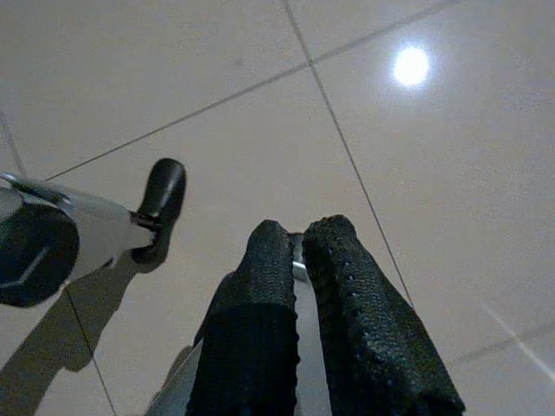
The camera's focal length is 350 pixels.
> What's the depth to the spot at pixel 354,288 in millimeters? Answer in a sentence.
The depth of the spot at pixel 354,288 is 67 millimetres.
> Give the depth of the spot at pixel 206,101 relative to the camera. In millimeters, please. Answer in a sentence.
The spot at pixel 206,101 sits 636 millimetres from the camera.
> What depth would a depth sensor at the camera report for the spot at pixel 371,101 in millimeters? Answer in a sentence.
The distance between the lens and the spot at pixel 371,101 is 617 millimetres.
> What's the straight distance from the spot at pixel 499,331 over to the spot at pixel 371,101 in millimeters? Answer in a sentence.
The spot at pixel 371,101 lies at a distance from the spot at pixel 499,331 of about 449 millimetres.
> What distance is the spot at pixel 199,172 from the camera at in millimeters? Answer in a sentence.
From the lens, the spot at pixel 199,172 is about 641 millimetres away.
